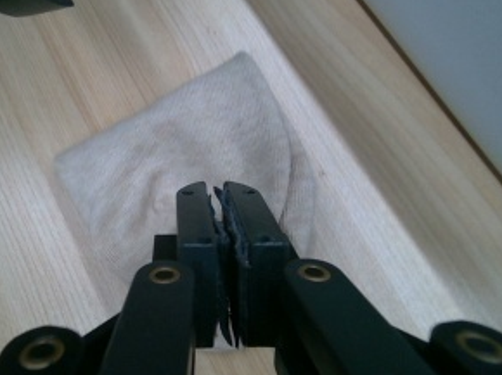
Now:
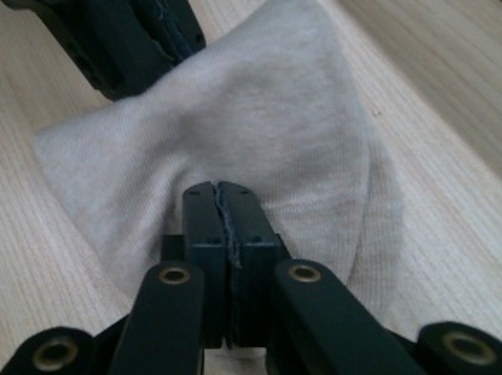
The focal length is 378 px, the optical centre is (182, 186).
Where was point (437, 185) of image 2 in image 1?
[361, 235]
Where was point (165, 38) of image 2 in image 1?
moved
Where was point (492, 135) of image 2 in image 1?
[406, 198]
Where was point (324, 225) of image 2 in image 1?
hidden
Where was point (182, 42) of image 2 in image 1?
moved
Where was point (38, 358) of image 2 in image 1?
on the gripper
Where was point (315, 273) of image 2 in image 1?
on the gripper
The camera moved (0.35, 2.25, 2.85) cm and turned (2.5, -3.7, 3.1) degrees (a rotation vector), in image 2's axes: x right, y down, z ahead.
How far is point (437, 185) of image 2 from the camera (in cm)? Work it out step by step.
Same point in image 1: (361, 235)
Lens distortion: small
Without the rotation = (361, 235) rotated by (-2.5, 3.7, -3.1) degrees = (396, 243)
Shift in y = 243 - 185 = 58 px
Pixels from centre = 243 - 186 = 57 px
Depth = (focal length * move down - pixels from centre * move ahead) / shift = (378 * 2.25 - 57 * 2.85) / 58 = (850.5 - 162.45) / 58 = 688.05 / 58 = 11.9 cm
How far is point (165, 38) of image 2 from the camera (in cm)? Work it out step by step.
Same point in image 1: it moved, so can't triangulate
Depth by eye: about 10.3 cm
